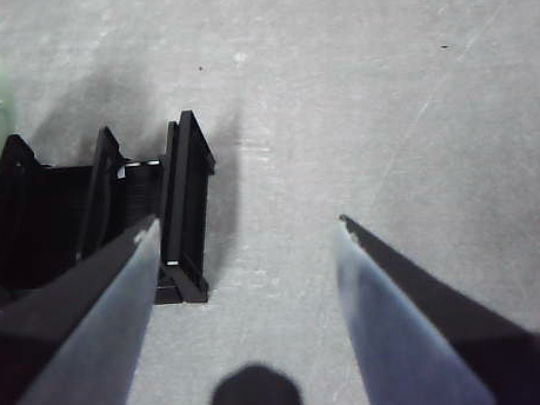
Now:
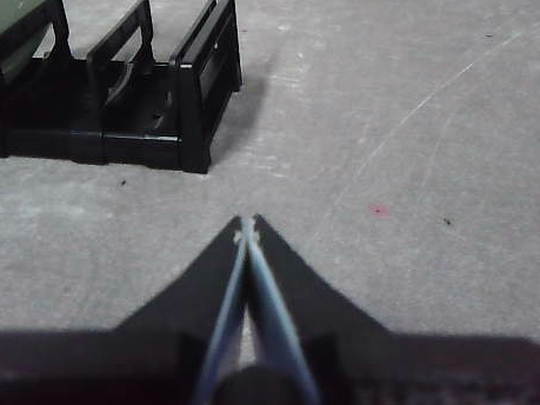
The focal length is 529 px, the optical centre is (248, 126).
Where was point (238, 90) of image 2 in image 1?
[213, 172]
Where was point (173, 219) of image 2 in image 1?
[192, 367]
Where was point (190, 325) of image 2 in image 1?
on the gripper
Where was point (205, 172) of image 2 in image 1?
[206, 300]
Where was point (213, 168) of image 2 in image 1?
[212, 294]
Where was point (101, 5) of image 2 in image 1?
[40, 40]
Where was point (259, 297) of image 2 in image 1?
on the gripper
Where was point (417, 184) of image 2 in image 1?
hidden
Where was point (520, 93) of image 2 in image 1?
[476, 142]
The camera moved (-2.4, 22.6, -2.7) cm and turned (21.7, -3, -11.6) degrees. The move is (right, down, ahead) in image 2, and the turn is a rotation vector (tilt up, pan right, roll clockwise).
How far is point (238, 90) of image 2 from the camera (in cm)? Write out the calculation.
Match in image 1: (213, 172)
Lens distortion: small
Without the rotation = (213, 172) rotated by (-21.7, 3, 11.6) degrees = (207, 383)
Parallax in y = 383 − 90 = 293 px
Pixels from centre = 383 − 126 = 257 px
Depth = (focal length × move down − pixels from centre × move ahead) / parallax = (529 × 22.6 − 257 × (-2.7)) / 293 = (11955.4 − (-693.9)) / 293 = 12649.3 / 293 = 43.2 cm
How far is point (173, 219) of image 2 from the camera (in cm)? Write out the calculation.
Match in image 1: (192, 367)
Lens distortion: small
Without the rotation = (192, 367) rotated by (-21.7, 3, 11.6) degrees = (122, 651)
Parallax in y = 651 − 219 = 432 px
Pixels from centre = 651 − 126 = 525 px
Depth = (focal length × move down − pixels from centre × move ahead) / parallax = (529 × 22.6 − 525 × (-2.7)) / 432 = (11955.4 − (-1417.5)) / 432 = 13372.9 / 432 = 31.0 cm
